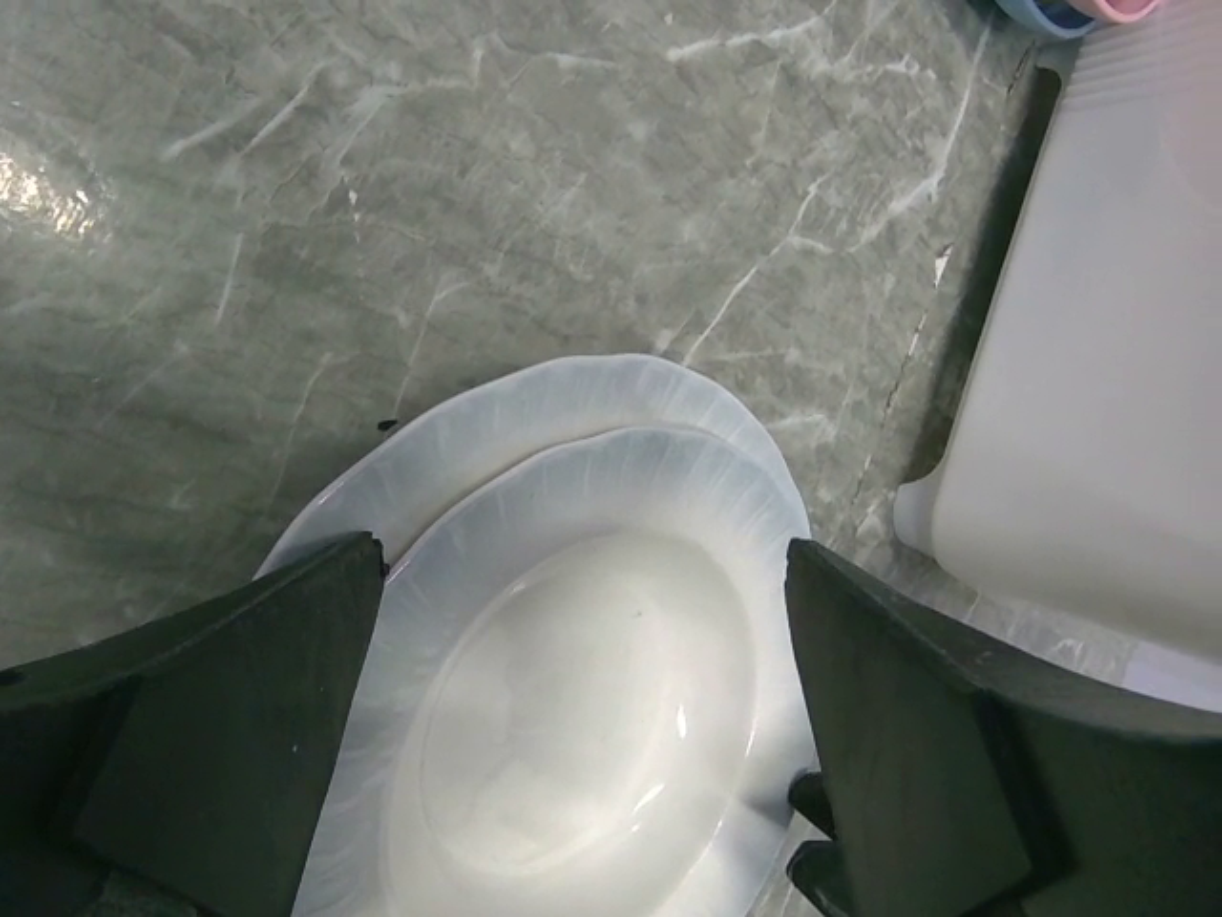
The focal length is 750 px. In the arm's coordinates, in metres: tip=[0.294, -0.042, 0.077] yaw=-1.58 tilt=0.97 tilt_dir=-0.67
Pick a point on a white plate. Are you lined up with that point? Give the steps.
White plate: pixel (579, 734)
Where the gripper would land if it went straight down: (492, 521)
Error right in the picture ~ 0.044 m
Error up in the picture ~ -0.080 m
Picture right, in the arm's axes = (cos(yaw), sin(yaw)) = (cos(-1.58), sin(-1.58)) = (-0.009, -1.000)
Picture up, in the arm's axes = (-sin(yaw), cos(yaw)) = (1.000, -0.009)
Move = error right * picture right + error up * picture up = 0.044 * (-0.009, -1.000) + (-0.080) * (1.000, -0.009) = (-0.080, -0.043) m
Goal = tip + move = (0.294, -0.042) + (-0.080, -0.043) = (0.214, -0.085) m
Length of the move = sqrt((-0.080)**2 + (-0.043)**2) = 0.091 m
Lined up (within 0.02 m)? 0.091 >= 0.02, so no
